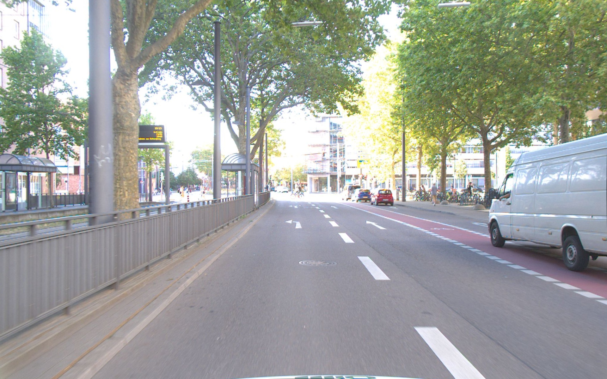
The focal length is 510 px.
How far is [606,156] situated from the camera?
30.8 feet

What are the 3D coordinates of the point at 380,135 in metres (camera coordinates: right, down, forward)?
(8.31, -5.69, 59.06)

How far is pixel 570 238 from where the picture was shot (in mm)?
10429

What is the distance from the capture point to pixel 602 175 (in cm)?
945

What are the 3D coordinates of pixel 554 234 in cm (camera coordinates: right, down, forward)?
(535, 100, 1110)

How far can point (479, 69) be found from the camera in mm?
25754

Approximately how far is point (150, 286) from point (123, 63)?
674 centimetres

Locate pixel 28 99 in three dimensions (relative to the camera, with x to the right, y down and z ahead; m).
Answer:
(-18.64, -5.52, 33.95)

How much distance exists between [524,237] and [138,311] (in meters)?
9.86

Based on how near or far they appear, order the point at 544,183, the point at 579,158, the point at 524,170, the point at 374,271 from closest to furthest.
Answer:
the point at 374,271 < the point at 579,158 < the point at 544,183 < the point at 524,170

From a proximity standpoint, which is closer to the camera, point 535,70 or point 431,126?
point 535,70

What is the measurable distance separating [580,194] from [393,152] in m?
61.7

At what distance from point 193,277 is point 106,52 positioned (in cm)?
351

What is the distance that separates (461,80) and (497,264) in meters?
17.1

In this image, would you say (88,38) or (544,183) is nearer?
(88,38)

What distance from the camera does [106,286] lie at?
6.09 m

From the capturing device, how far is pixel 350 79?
41.2 meters

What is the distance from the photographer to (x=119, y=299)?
6.20 metres

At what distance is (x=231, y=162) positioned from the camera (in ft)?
104

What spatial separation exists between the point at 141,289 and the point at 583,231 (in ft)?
28.0

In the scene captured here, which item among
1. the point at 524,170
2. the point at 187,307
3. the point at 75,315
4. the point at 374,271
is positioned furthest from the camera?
the point at 524,170

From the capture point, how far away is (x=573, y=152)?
10589 millimetres

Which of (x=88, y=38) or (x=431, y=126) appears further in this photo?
(x=431, y=126)
